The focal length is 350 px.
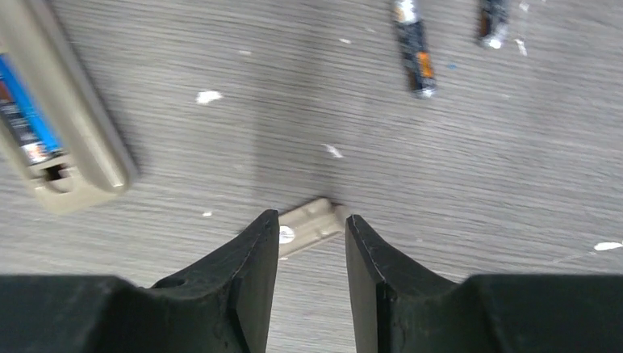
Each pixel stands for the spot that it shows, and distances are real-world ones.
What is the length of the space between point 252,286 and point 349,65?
11.0cm

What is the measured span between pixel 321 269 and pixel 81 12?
0.561 feet

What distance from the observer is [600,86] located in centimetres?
15.7

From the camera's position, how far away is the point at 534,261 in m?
0.19

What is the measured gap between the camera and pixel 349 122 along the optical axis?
0.551 ft

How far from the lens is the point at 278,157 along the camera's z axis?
17.6 centimetres

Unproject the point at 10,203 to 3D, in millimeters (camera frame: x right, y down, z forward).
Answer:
(-164, 15, 192)

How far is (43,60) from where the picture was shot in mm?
145

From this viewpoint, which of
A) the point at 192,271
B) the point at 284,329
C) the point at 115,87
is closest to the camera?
the point at 192,271

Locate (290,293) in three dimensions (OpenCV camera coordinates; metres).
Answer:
(-0.013, 0.070, 0.209)

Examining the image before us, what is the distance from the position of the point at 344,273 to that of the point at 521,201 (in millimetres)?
103

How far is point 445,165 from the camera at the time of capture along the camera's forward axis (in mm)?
174

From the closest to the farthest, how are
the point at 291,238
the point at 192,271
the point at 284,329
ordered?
the point at 192,271 → the point at 291,238 → the point at 284,329

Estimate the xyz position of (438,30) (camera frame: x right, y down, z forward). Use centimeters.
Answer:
(5.5, -6.4, 15.1)

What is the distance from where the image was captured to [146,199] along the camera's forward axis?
18.8 centimetres

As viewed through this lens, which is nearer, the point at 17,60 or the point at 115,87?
the point at 17,60

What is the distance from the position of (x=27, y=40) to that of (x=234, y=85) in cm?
8.2

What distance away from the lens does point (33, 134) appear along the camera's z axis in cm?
15.6

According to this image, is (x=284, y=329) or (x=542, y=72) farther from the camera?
(x=284, y=329)

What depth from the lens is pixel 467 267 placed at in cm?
19.7

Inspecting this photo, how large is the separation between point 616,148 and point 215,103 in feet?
0.65

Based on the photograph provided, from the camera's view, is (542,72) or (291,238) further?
(291,238)

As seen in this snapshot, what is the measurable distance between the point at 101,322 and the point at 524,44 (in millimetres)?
180
